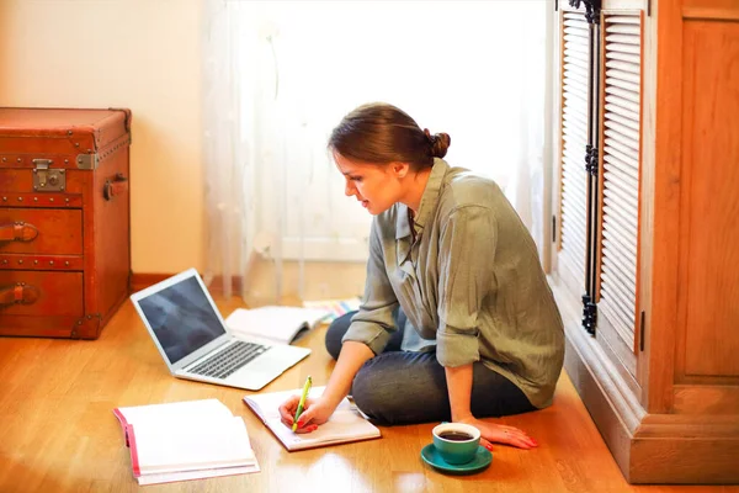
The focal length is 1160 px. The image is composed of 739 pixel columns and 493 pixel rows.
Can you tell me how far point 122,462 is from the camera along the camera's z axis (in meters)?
2.30

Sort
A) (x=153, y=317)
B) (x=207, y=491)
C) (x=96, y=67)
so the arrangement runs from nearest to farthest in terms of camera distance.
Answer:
(x=207, y=491)
(x=153, y=317)
(x=96, y=67)

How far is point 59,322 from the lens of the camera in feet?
10.2

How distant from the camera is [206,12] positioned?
3328 millimetres

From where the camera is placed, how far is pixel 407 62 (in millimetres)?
3334

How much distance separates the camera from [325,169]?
3.44 metres

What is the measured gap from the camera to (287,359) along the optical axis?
9.59 ft

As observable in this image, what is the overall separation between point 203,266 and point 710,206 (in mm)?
1851

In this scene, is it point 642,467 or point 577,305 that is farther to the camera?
point 577,305

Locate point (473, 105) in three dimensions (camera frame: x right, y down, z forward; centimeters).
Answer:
(30, -41, 336)

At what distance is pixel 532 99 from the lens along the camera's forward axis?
3312 mm

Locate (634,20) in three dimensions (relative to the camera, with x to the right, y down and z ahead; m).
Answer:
(0.50, -0.43, 2.19)

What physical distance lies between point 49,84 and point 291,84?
727 millimetres

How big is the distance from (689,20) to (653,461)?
814 millimetres

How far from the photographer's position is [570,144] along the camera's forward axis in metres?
2.93

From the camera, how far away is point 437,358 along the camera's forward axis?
2.35 m

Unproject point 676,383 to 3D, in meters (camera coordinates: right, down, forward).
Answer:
(0.57, 0.26, 2.16)

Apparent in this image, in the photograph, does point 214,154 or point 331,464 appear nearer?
point 331,464

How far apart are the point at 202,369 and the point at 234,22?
1056 mm

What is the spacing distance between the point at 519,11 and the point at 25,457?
71.4 inches

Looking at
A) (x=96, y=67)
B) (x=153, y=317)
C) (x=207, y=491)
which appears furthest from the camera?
(x=96, y=67)

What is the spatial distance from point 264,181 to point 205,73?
14.4 inches

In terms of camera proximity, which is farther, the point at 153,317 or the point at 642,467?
the point at 153,317
